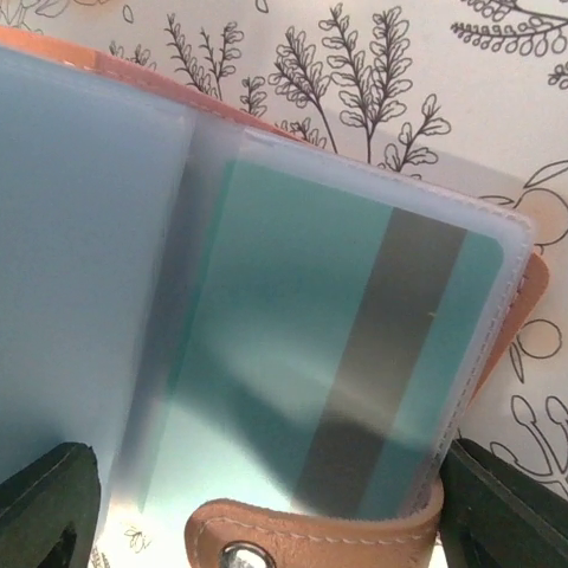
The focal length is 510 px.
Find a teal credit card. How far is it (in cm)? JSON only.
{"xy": [348, 284], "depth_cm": 8.7}
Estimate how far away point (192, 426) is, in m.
0.11
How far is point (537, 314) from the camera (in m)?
0.09
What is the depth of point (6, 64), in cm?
6.6
